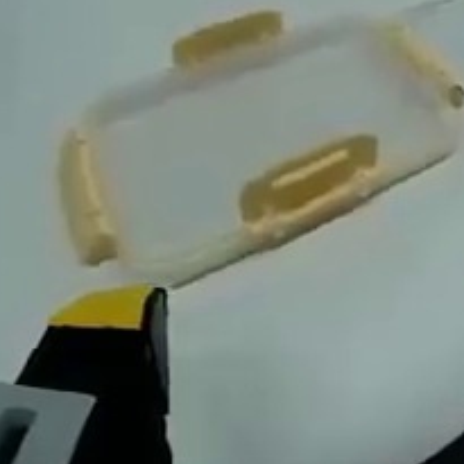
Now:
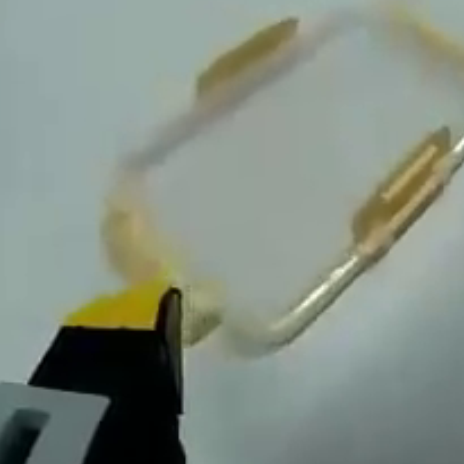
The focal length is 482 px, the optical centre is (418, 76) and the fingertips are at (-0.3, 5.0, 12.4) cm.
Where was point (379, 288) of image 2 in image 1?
[268, 269]
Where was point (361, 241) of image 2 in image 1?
[249, 220]
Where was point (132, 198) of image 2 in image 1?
[95, 135]
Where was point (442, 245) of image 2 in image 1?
[340, 251]
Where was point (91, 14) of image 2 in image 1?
out of view
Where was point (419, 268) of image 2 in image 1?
[308, 265]
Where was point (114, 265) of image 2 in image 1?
[60, 181]
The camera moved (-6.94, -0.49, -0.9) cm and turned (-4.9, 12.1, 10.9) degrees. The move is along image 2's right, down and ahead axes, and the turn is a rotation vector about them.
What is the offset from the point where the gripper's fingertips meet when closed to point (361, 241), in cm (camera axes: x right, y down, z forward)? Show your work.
Same point in image 1: (249, 220)
Lens distortion: noticeable, but triangulation still works here
Corrected for the turn = (249, 220) rotated by (4.9, -12.1, -10.9) degrees = (161, 229)
Disparity in x = 161 - 361 = -200 px
Pixels from centre = 161 - 418 = -257 px
Depth = (focal length * move right - pixels from centre * move ahead) / disparity = (482 * (-6.94) - (-257) * (-0.9)) / (-200) = (-3345.08 - 231.3) / (-200) = -3576.38 / (-200) = 17.9 cm
Right of the camera: about -2.2 cm
Down from the camera: about 6.4 cm
Offset = (right, down, depth) - fingertips = (-2.2, 6.4, 17.9) - (-0.3, 5.0, 12.4) = (-1.9, 1.4, 5.5) cm
Between the fingers? no
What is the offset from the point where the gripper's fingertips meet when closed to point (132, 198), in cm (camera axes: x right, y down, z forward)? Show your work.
Same point in image 1: (95, 135)
Lens distortion: too large to triangulate
Estimated depth: about 18.0 cm
Right of the camera: about -12.6 cm
Down from the camera: about 5.3 cm
Offset = (right, down, depth) - fingertips = (-12.6, 5.3, 18.0) - (-0.3, 5.0, 12.4) = (-12.3, 0.3, 5.6) cm
Between the fingers? no
